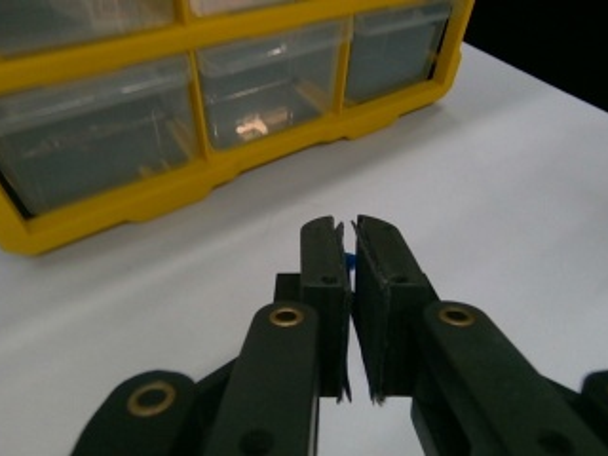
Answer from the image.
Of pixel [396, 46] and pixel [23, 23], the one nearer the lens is pixel [23, 23].
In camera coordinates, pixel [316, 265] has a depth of 9 cm.
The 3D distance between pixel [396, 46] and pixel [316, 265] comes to 31 cm.
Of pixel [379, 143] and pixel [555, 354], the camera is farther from pixel [379, 143].
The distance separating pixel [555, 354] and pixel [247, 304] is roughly 18 cm.
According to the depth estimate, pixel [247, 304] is 25 cm from the camera.
